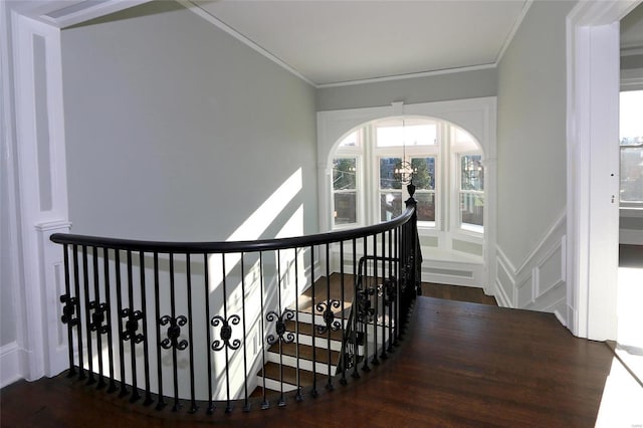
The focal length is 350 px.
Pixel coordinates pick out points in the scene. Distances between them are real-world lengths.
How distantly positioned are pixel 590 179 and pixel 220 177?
3.10 meters

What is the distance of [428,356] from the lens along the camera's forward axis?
2188 millimetres

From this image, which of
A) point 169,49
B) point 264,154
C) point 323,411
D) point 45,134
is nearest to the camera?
point 323,411

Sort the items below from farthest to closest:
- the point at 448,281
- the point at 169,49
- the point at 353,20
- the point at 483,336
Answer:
the point at 448,281 → the point at 353,20 → the point at 169,49 → the point at 483,336

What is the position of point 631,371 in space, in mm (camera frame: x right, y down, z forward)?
(1709, 867, 1946)

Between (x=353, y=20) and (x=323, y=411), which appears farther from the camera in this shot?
(x=353, y=20)

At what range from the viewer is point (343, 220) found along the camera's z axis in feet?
25.5

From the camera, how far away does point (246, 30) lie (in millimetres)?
3846

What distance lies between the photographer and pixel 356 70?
5.28 m

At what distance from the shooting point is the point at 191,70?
10.6 feet

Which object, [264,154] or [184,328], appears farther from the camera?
[264,154]

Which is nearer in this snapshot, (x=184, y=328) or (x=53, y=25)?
(x=53, y=25)

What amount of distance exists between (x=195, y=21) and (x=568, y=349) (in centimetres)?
395

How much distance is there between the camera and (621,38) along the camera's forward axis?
12.8 feet

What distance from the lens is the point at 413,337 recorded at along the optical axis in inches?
96.6

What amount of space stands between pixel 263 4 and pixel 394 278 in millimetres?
2731

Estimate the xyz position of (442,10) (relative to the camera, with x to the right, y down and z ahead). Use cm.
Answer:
(118, -199, 345)

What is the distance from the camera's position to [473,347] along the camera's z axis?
7.50 feet

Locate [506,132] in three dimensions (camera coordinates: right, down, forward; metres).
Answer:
(2.34, -1.03, 4.46)

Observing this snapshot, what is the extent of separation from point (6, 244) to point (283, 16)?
2.97m

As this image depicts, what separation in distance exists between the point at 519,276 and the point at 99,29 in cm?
427

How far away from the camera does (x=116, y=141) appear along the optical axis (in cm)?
255

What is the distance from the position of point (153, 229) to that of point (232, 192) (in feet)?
3.70
